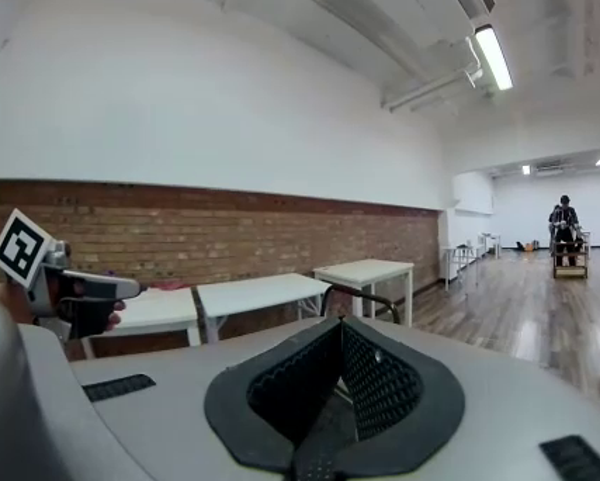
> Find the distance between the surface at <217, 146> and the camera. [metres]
It's roughly 1.389 metres from the lens.
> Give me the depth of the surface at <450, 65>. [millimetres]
Close to 1756 millimetres.
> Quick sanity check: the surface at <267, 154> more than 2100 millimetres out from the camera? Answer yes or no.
No.
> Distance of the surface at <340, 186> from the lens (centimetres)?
196.4 centimetres or so.
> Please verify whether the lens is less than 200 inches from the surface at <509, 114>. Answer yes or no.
Yes.
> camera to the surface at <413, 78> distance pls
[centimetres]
Estimated at 198.3 centimetres.
